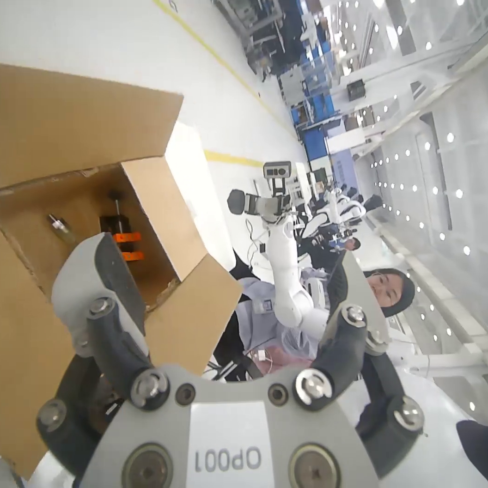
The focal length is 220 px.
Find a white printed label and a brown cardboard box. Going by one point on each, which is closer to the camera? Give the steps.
White printed label: at (228, 449), depth ≈ 5.1 cm
Brown cardboard box: at (50, 139), depth ≈ 23.4 cm
Compare the depths: 5.1 < 23.4
Answer: white printed label
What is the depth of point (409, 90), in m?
5.72
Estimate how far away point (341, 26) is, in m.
5.55
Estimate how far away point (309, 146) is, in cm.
745.5
